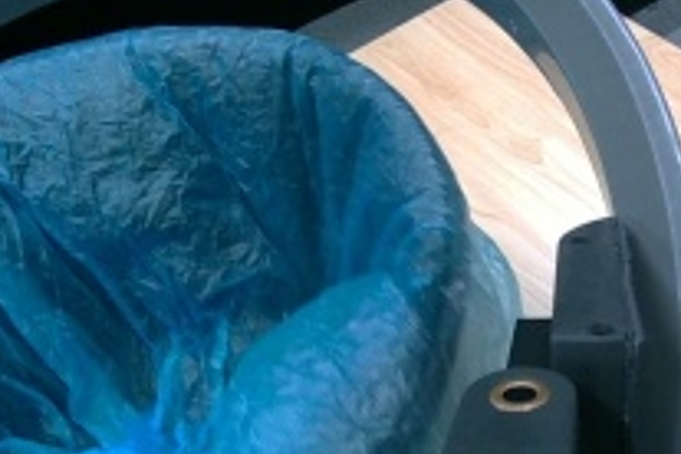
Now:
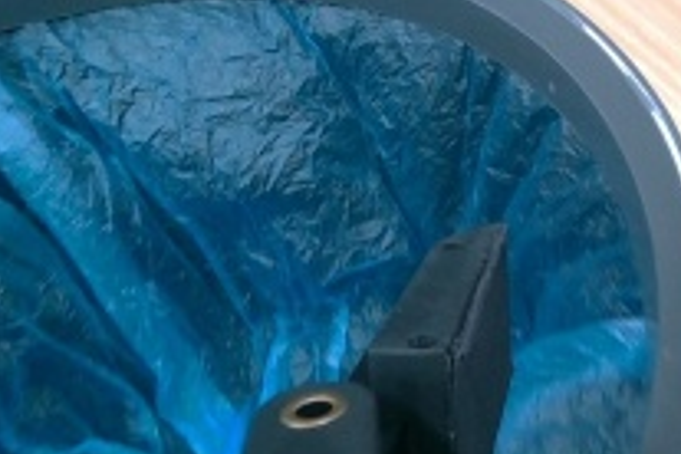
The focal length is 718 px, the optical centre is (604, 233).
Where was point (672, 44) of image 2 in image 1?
hidden
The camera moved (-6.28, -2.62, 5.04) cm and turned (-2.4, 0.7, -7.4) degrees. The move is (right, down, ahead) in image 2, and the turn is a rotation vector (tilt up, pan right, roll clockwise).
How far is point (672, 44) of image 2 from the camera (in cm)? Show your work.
Match in image 1: hidden, so can't triangulate
Depth ≈ 60.5 cm
